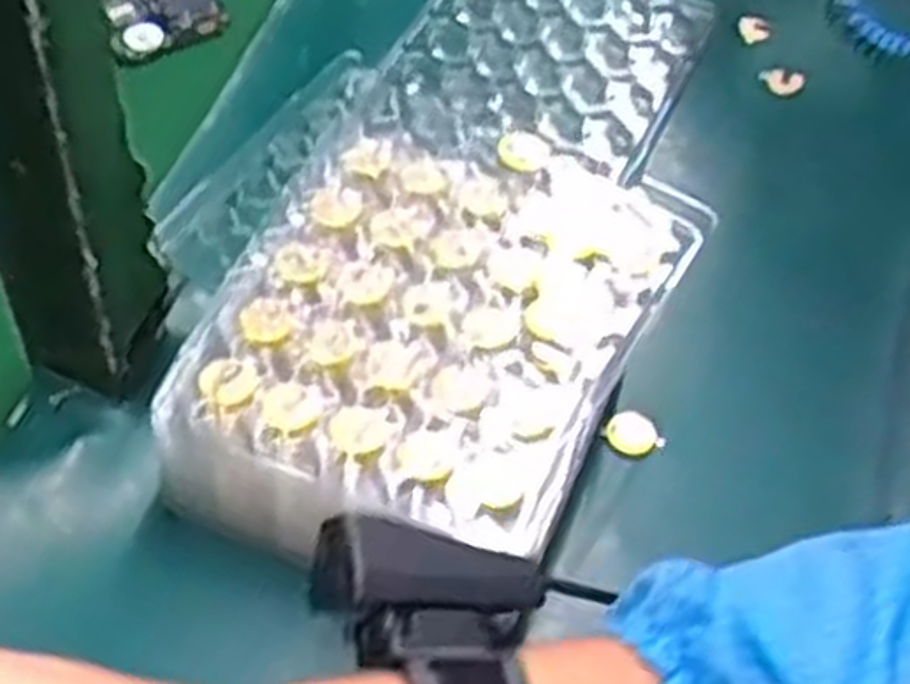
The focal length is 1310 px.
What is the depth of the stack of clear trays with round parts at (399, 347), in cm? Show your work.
Endpoints: (499, 166), (298, 559)
Physical size ≈ 17.2 cm
Size in the image = √((499 − 298)² + (559 − 166)²) = 441 px
Depth = focal length × physical size ÷ size in the image = 1310 × 17.2 ÷ 441 = 51.1 cm
